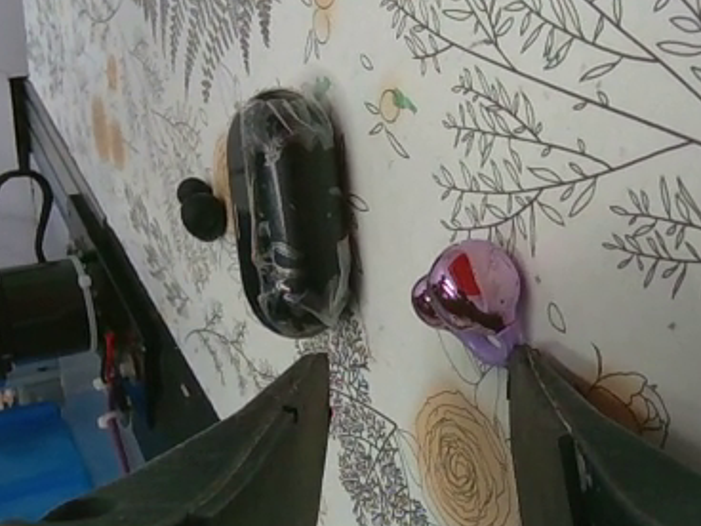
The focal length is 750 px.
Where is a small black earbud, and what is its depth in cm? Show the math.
Location: (204, 216)
Endpoints: (198, 180), (208, 241)
Size in pixels = sqrt((208 - 198)^2 + (241 - 180)^2) = 62 px
True size ≈ 2.5 cm
Depth = focal length * true size / size in pixels = 750 * 2.5 / 62 = 30.2 cm
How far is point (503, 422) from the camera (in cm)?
16.2
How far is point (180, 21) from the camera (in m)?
0.29
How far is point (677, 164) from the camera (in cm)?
11.6
